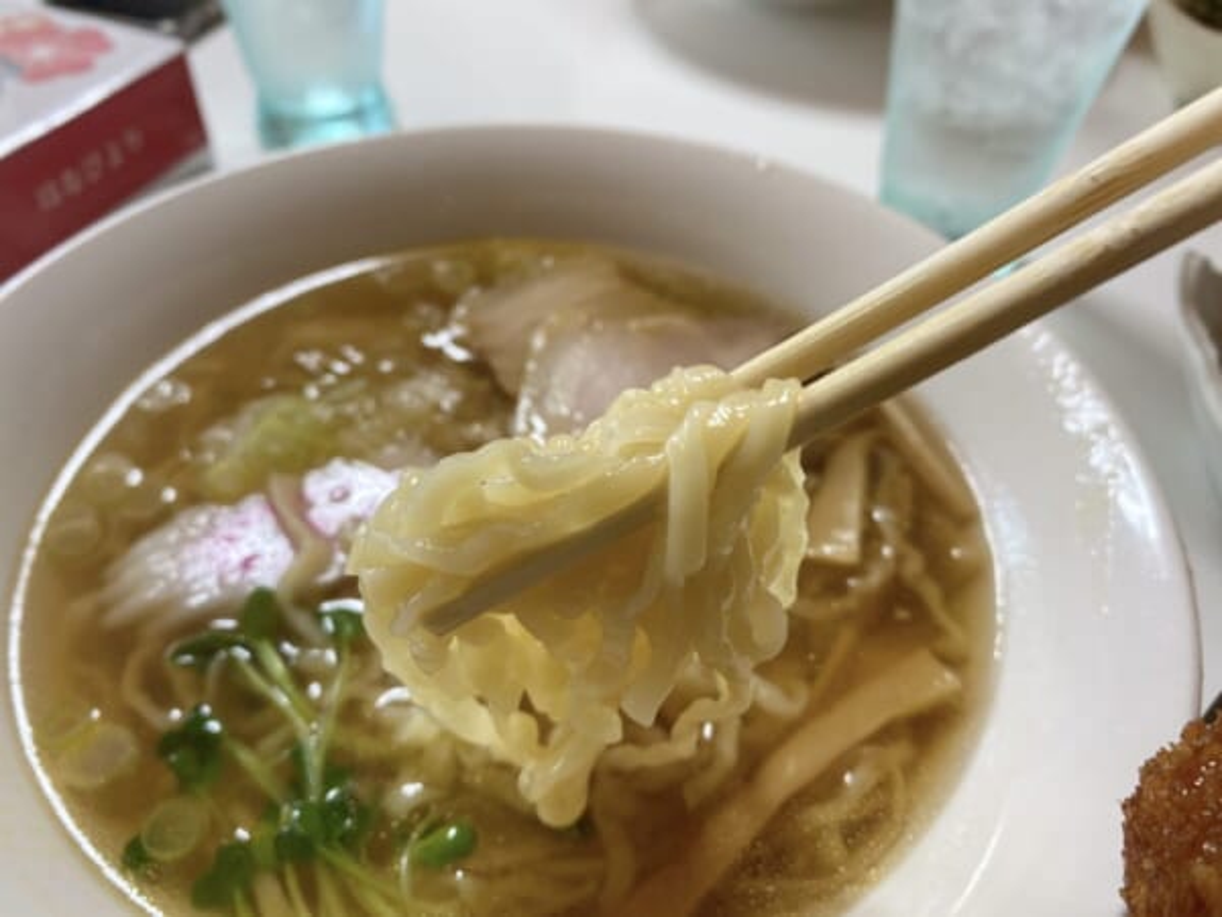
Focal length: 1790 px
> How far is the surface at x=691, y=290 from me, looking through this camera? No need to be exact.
Approximately 38 centimetres.
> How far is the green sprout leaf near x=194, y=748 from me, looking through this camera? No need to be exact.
Approximately 30 centimetres.
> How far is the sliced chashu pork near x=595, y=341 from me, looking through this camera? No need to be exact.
Approximately 36 centimetres.
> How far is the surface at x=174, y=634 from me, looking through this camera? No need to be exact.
Approximately 31 centimetres.
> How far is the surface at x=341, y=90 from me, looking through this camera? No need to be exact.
Approximately 42 centimetres.
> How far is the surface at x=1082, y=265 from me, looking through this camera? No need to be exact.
Approximately 23 centimetres.
